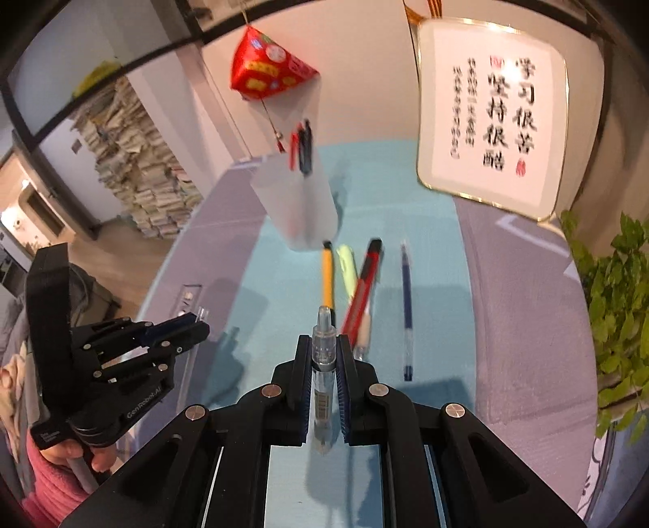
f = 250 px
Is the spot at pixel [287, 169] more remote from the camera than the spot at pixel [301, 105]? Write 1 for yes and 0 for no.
0
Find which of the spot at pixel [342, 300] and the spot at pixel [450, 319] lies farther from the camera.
spot at pixel [342, 300]
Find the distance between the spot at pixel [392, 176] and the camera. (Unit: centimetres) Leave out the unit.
32.5
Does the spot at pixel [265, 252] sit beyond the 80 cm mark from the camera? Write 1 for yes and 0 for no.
0
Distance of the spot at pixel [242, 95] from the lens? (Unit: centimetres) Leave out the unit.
43.9
